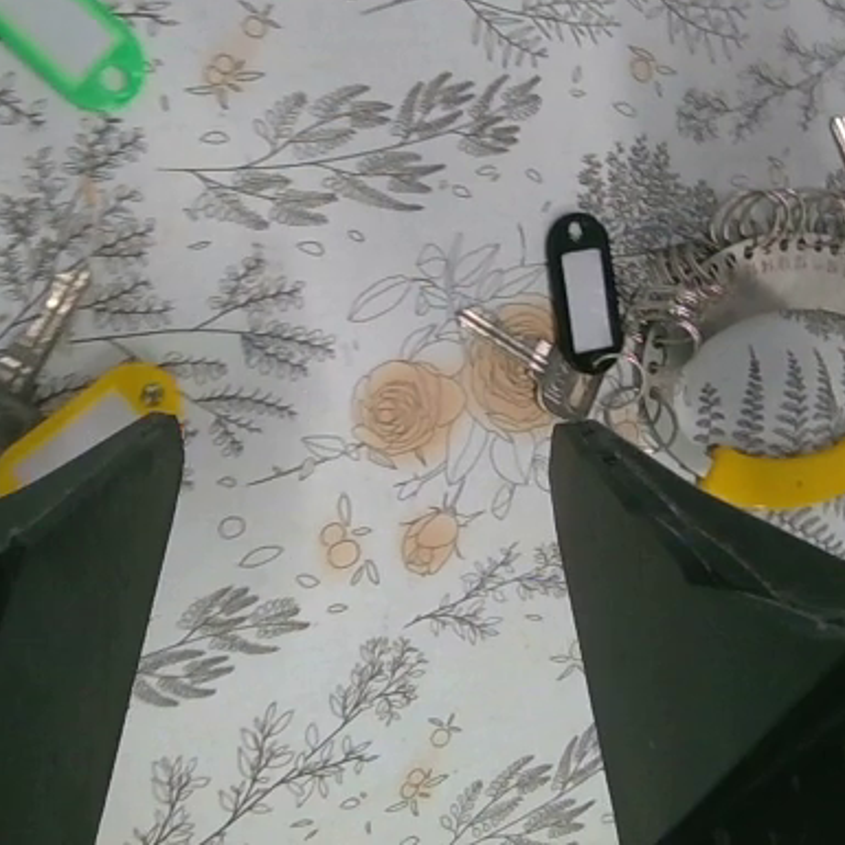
Aligning the TCP with the yellow tag at [137, 389] requires a shift to the left.
With respect to the fingers, the yellow segment at [745, 481] is located on the right.
The yellow segment at [745, 481] lies at roughly 11.0 inches from the camera.
The depth of the yellow tag at [137, 389] is 8.1 inches.
